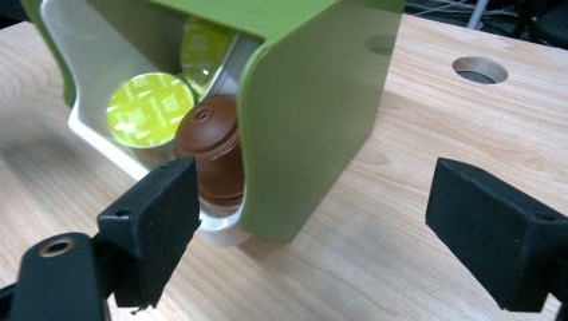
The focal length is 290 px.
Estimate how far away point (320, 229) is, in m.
0.182
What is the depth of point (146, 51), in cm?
18.6
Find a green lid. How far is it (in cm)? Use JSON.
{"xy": [150, 103], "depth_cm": 18.0}
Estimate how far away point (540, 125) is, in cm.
23.3
